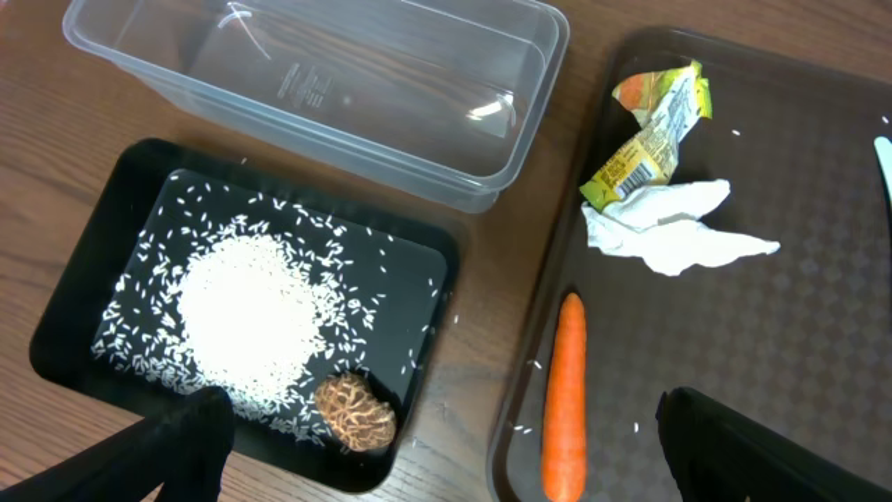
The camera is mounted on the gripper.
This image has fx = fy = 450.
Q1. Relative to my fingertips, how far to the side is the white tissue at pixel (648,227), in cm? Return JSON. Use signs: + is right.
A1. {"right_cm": 14.4}

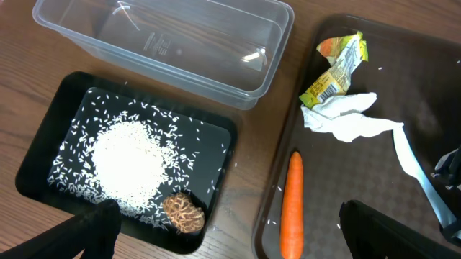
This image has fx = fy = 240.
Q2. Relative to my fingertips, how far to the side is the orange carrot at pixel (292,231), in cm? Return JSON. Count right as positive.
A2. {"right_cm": 7.8}

